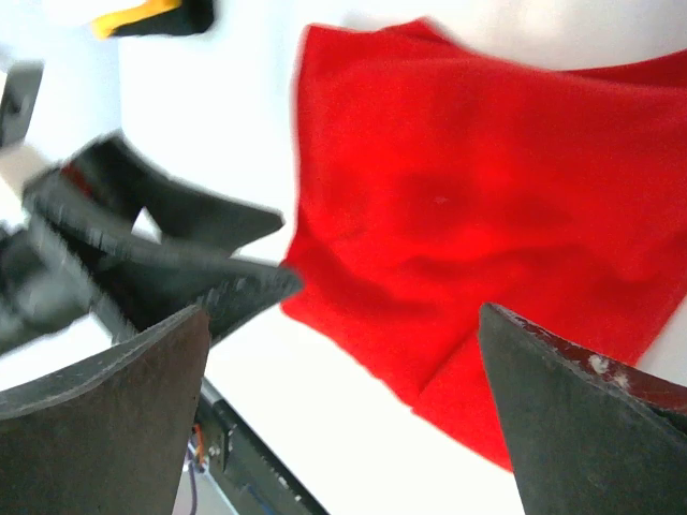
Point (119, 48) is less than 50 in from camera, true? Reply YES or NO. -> YES
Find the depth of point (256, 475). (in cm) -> About 51.2 cm
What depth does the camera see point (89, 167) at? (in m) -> About 0.267 m
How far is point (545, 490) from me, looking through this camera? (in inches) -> About 3.9 in
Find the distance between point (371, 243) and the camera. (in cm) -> About 29.6 cm
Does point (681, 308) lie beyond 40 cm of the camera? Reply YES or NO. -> NO
